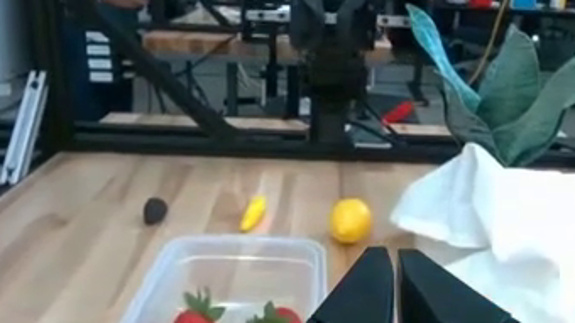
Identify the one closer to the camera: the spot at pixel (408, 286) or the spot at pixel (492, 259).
The spot at pixel (408, 286).

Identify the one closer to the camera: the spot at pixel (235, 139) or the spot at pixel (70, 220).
The spot at pixel (70, 220).

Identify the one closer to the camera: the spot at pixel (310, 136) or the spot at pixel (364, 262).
The spot at pixel (364, 262).

